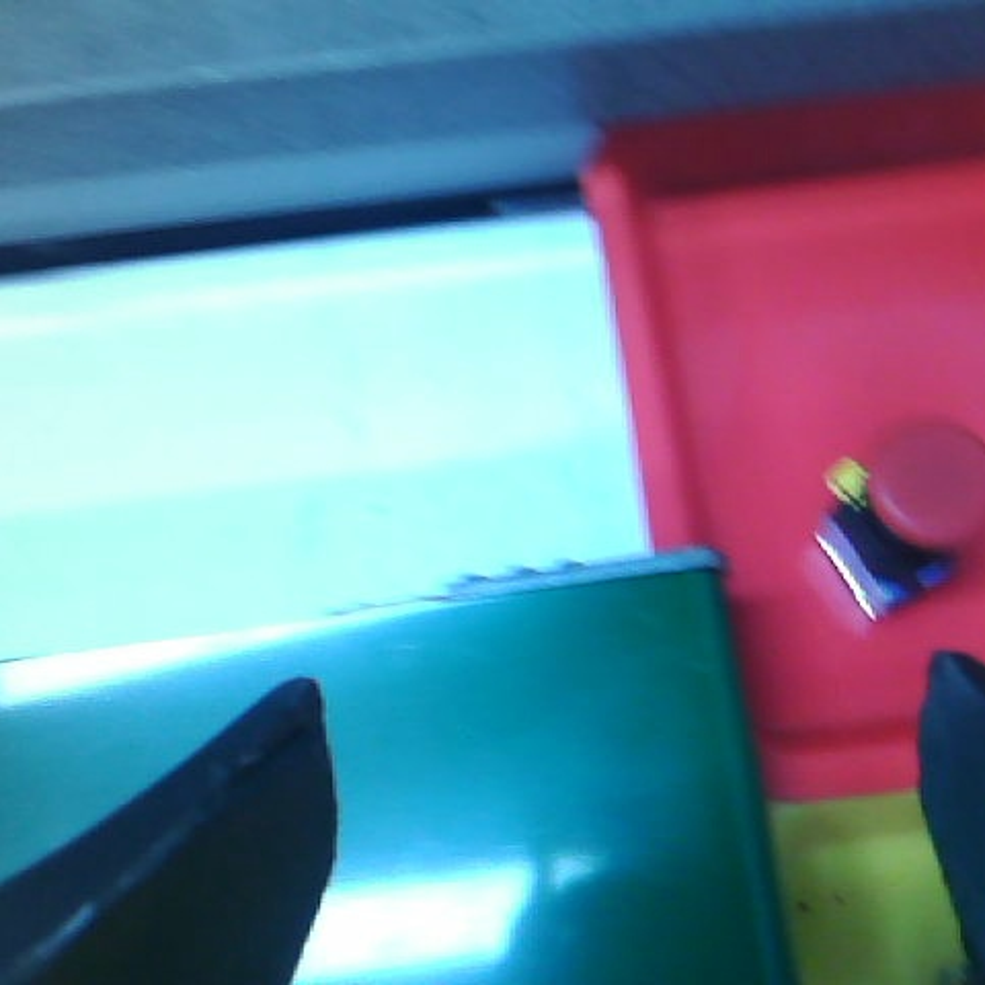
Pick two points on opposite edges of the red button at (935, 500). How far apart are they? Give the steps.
Real size ≈ 3.8 cm
Edges: (935, 421), (935, 548)
Apparent size = 548 - 421 = 127 px
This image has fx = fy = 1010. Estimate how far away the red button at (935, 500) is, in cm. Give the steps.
Distance from the camera = focal length · real size / apparent size = 1010 · 3.8 / 127 = 30.2 cm
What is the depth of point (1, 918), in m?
0.070
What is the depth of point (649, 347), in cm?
35.9
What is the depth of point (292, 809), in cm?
9.9
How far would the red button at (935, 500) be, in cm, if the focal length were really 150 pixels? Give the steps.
Distance from the camera = focal length · real size / apparent size = 150 · 3.8 / 127 = 4.5 cm
